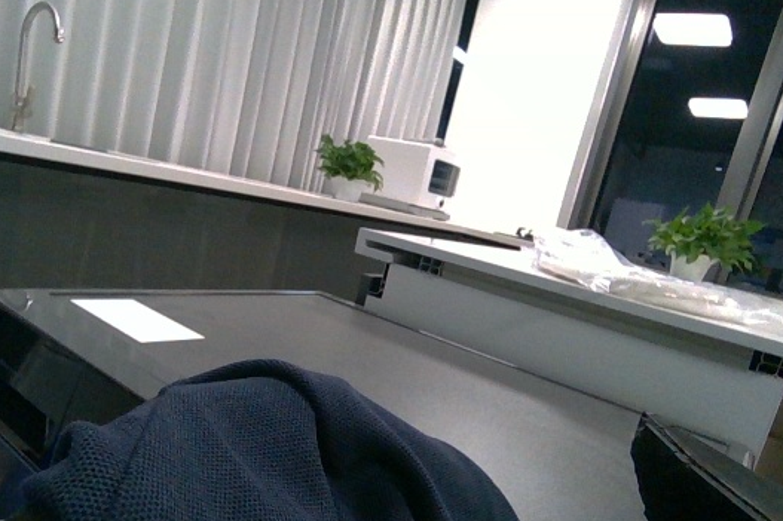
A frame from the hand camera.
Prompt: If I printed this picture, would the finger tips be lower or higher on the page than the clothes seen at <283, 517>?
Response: Higher.

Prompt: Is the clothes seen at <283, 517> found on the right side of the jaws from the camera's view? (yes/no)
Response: No.

